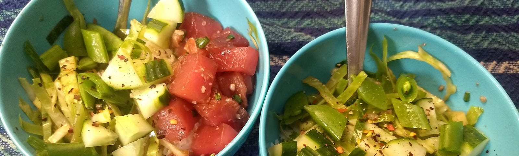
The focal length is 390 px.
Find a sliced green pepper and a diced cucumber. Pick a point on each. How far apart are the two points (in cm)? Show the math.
Sliced green pepper: pixel (328, 119), depth ≈ 19.2 cm
Diced cucumber: pixel (122, 71), depth ≈ 19.0 cm
Offset across the image ≈ 10.4 cm
Depth offset = 19.2 - 19.0 = 0.2 cm
Straight-line distance = √(offset across the image² + depth offset²) = √(10.4² + 0.2²) = 10.4 cm
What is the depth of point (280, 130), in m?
0.21
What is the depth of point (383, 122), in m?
0.20
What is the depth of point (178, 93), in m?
0.19
